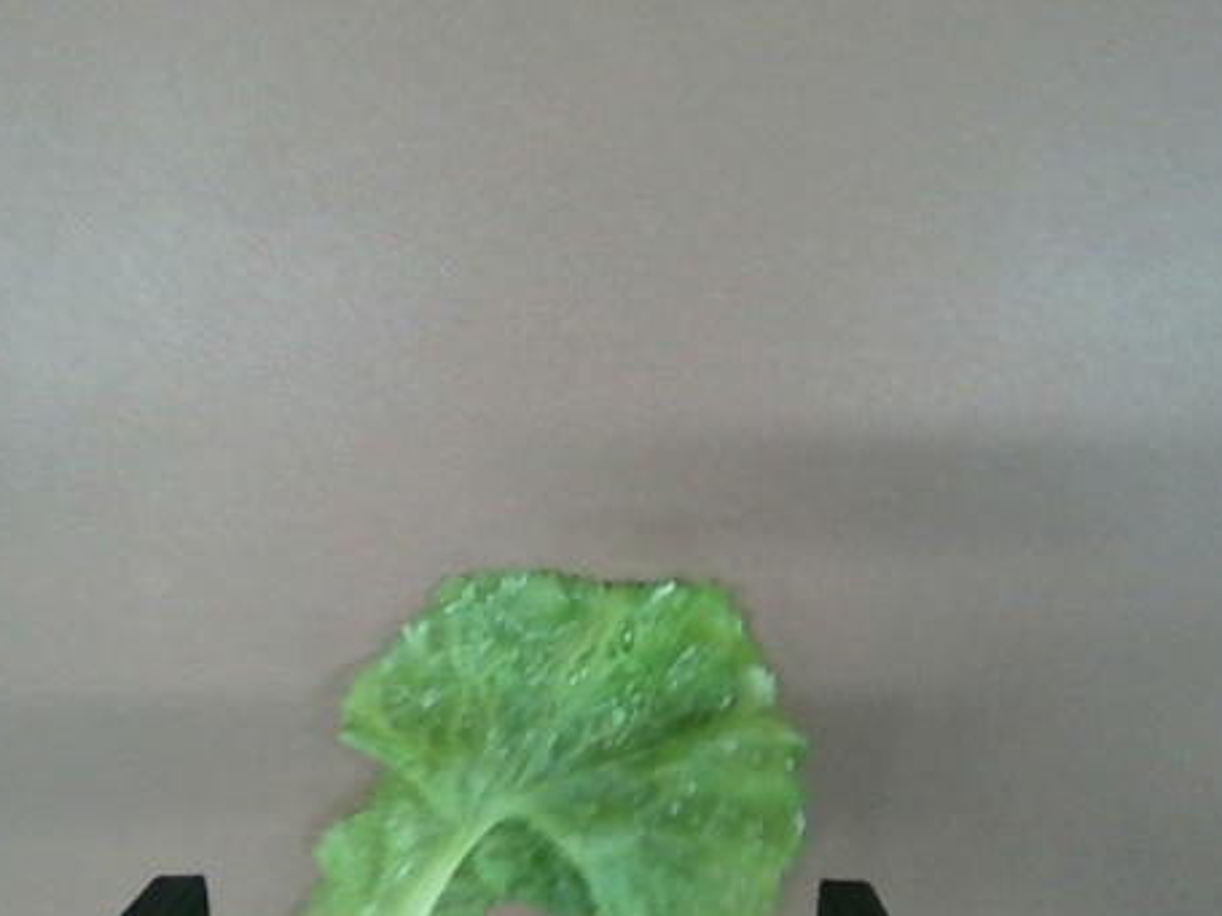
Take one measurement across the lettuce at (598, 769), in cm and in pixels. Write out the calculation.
Physical size ≈ 14.0 cm
Endpoints: (318, 860), (776, 713)
Size in the image = √((776 - 318)² + (860 - 713)²) = 481 px
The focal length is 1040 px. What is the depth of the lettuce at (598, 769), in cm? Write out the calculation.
Distance = focal length × physical size / size in the image = 1040 × 14.0 / 481 = 30.3 cm
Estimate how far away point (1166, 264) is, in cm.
29.2
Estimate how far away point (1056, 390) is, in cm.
29.6
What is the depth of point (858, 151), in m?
0.284
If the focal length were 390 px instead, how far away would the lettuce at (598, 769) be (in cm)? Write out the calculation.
Distance = focal length × physical size / size in the image = 390 × 14.0 / 481 = 11.4 cm
